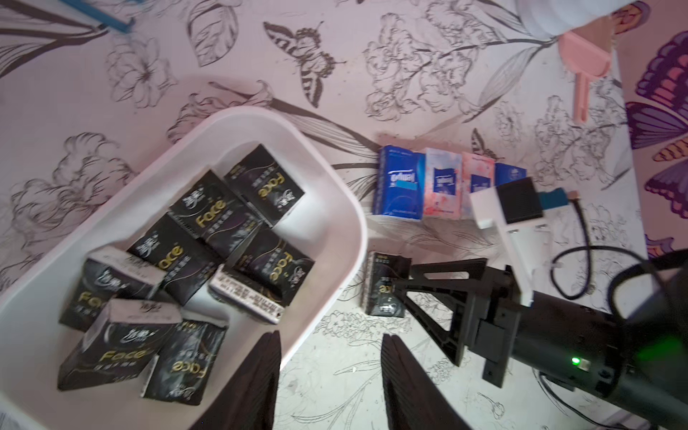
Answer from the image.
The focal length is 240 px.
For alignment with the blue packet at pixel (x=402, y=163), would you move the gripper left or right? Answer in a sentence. Relative to my fingers, the blue packet at pixel (x=402, y=163) is on my right.
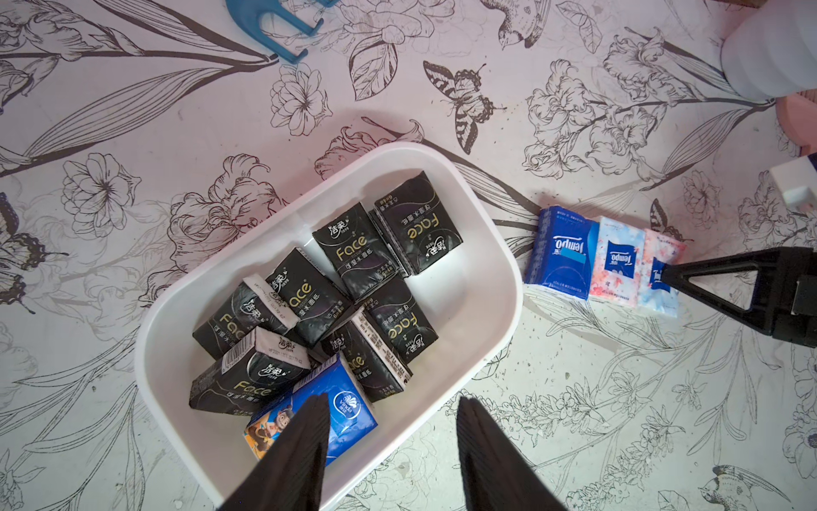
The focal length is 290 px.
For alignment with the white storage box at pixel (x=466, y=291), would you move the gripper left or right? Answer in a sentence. Relative to my fingers, the white storage box at pixel (x=466, y=291) is on my right.
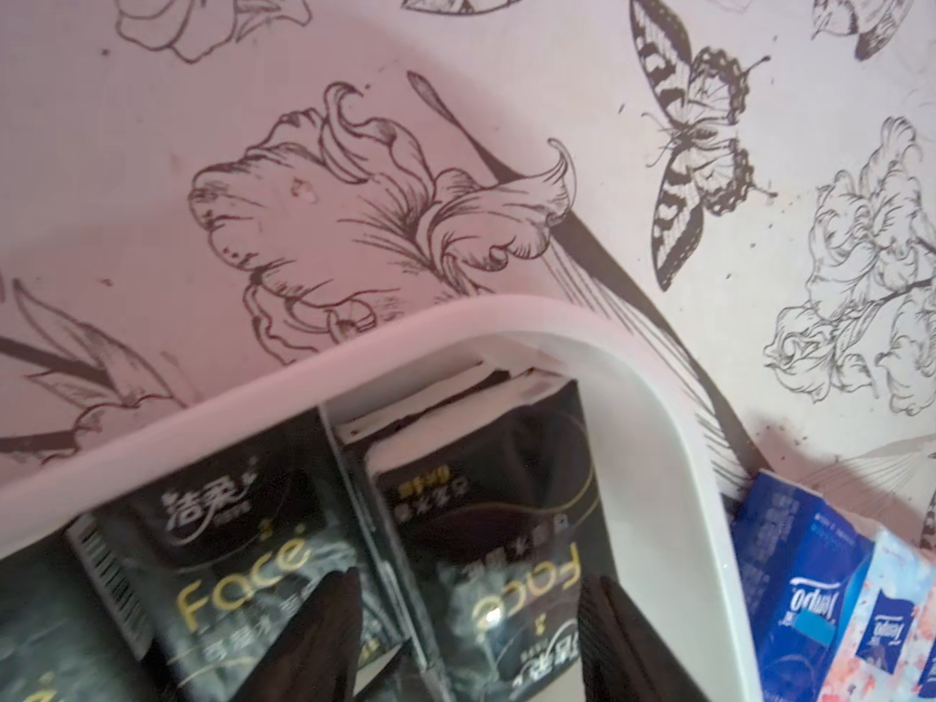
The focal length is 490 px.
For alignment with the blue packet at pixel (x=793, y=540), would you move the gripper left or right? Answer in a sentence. Relative to my fingers, the blue packet at pixel (x=793, y=540) is on my right.
